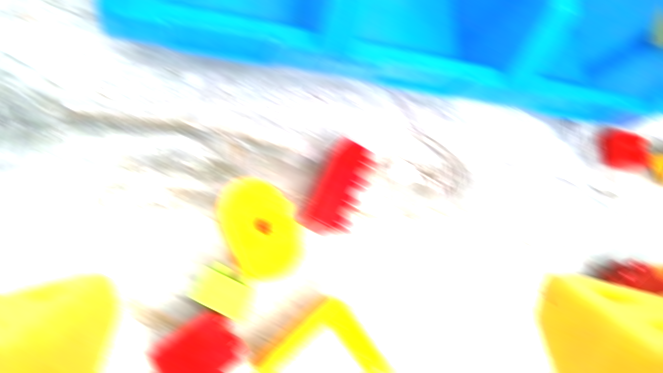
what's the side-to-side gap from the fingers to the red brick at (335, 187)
right 0.007 m

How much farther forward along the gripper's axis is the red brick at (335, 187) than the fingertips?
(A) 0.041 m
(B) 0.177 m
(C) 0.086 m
B

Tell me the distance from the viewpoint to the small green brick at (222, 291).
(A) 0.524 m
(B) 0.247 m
B

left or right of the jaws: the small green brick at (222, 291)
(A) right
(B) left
B

